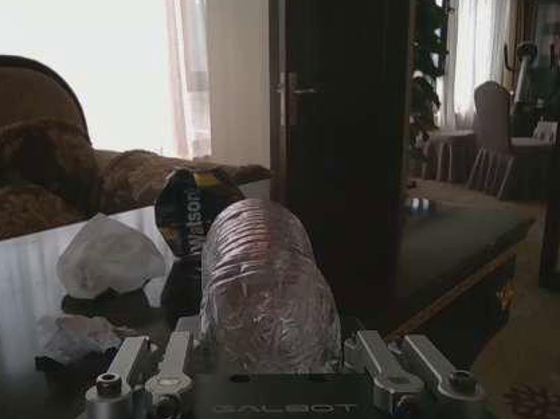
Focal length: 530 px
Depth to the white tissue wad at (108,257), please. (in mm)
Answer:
It's roughly 484 millimetres from the lens.
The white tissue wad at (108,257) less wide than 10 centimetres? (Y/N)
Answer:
Y
